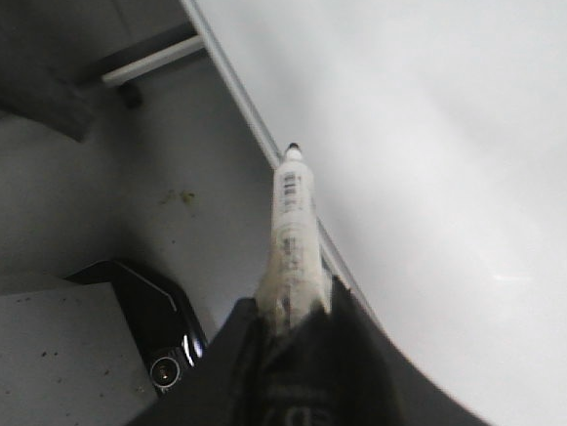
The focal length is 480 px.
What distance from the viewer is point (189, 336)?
96.6 centimetres

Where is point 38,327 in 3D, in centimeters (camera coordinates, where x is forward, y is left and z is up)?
(62.8, 31.3, -14.6)

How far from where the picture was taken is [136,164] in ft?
3.781

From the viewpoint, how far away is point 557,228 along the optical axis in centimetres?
25.8

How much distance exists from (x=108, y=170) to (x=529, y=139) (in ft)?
3.428

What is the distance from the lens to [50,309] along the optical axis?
67.0cm

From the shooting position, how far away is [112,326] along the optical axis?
0.803 m

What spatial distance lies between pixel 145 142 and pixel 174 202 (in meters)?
0.171

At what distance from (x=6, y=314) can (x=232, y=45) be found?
42.5 cm

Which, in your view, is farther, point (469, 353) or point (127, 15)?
point (127, 15)

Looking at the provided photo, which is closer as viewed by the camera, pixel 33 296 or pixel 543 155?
pixel 543 155

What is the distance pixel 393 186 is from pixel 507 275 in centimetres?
9.2

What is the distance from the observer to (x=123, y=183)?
1140 mm

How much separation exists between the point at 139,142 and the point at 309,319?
114.3cm

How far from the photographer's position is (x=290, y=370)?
0.085 metres

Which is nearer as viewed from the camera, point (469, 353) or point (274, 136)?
point (469, 353)

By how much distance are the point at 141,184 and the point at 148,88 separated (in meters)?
0.251

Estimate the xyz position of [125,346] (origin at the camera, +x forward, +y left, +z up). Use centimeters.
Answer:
(80.7, 26.1, -22.0)

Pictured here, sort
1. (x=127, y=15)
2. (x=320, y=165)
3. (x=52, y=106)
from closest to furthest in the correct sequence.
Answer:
(x=52, y=106), (x=320, y=165), (x=127, y=15)

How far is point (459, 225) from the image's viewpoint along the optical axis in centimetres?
30.1

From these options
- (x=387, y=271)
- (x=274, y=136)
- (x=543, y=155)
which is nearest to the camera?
(x=543, y=155)

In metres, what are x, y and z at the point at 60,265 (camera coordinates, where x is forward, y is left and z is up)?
(1.083, 0.495, -0.115)

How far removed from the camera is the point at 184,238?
1103 mm
